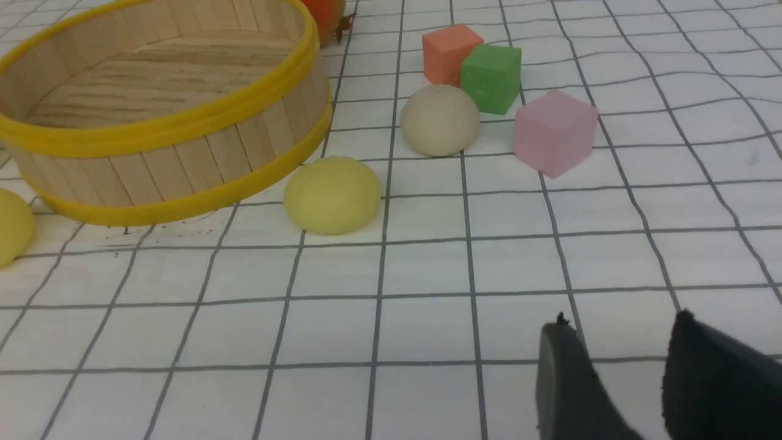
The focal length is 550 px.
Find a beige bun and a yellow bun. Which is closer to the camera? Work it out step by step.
Beige bun: at (440, 120), depth ≈ 36.2 cm
Yellow bun: at (332, 194), depth ≈ 31.6 cm
Depths: 31.6 < 36.2
Closer: yellow bun
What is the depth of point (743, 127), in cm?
36.4
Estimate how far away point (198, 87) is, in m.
0.414
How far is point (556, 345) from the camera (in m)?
0.100
